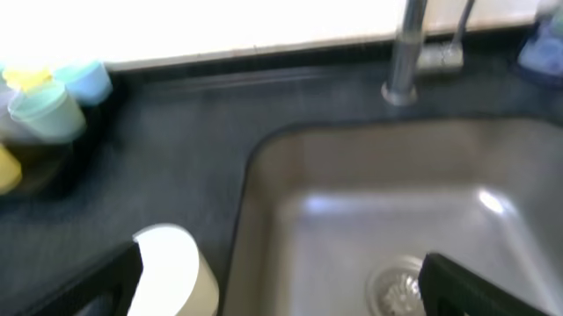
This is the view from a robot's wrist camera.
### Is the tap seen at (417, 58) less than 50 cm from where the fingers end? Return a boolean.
true

